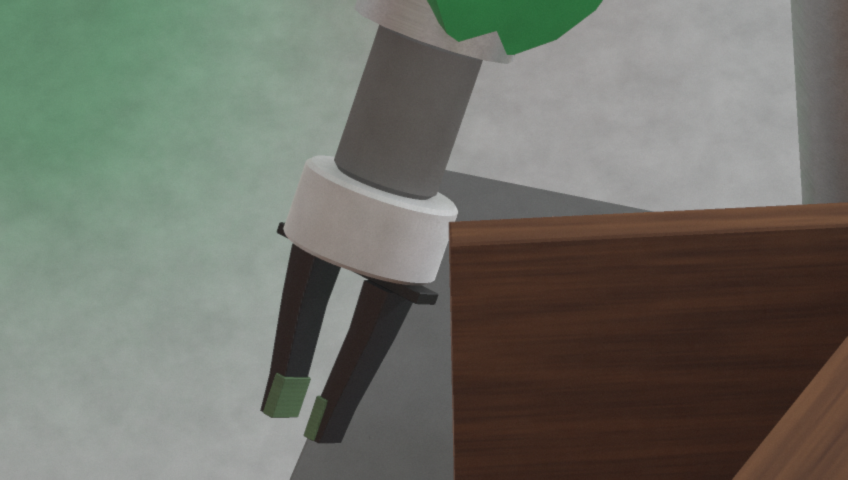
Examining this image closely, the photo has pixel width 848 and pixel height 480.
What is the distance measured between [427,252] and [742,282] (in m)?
0.226

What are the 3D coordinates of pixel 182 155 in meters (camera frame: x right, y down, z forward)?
(-0.273, -0.095, 3.105)

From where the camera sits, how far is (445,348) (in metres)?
1.705

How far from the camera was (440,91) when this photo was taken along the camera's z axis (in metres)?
1.308

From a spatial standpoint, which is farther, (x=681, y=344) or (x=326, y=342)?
(x=326, y=342)

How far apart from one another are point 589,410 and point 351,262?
0.557 feet

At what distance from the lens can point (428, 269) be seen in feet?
4.358

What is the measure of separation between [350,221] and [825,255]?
268 mm

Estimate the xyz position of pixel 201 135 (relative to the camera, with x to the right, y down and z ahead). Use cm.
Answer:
(-25.3, -11.9, 312.7)

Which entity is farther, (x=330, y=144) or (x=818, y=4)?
(x=330, y=144)

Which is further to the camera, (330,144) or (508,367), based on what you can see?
(330,144)

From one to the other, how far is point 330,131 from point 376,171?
1.817m

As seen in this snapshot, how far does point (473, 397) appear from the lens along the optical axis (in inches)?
46.57

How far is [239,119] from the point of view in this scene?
10.313 ft

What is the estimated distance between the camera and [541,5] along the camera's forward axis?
1.299 meters

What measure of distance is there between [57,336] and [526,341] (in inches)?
71.49

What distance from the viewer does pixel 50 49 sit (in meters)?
3.232

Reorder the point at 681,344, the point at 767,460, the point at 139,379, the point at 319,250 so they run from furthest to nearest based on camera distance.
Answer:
1. the point at 139,379
2. the point at 319,250
3. the point at 681,344
4. the point at 767,460

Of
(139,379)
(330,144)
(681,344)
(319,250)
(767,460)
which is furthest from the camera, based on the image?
(330,144)

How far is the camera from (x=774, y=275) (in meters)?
1.136

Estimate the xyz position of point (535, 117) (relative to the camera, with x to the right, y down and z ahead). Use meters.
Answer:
(0.127, -0.140, 3.136)

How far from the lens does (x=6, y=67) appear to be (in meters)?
3.212

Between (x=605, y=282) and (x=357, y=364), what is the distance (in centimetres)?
23.1
